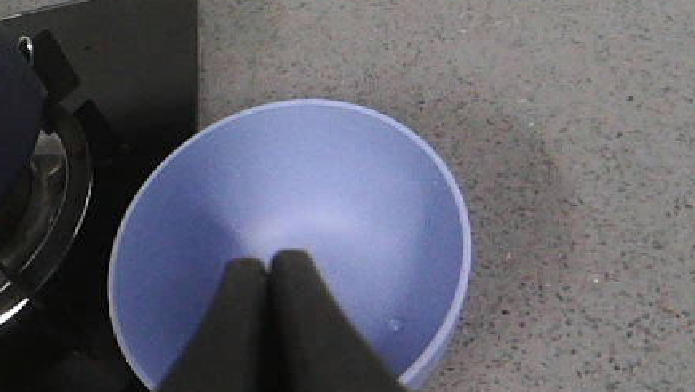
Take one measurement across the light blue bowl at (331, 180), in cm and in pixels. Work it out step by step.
Real span: about 14.8 cm
Opposite edges: (115, 245), (470, 243)
Span in pixels = sqrt((470 - 115)^2 + (245 - 243)^2) = 355 px
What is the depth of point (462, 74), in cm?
44.6
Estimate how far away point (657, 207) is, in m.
0.368
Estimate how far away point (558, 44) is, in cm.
44.4
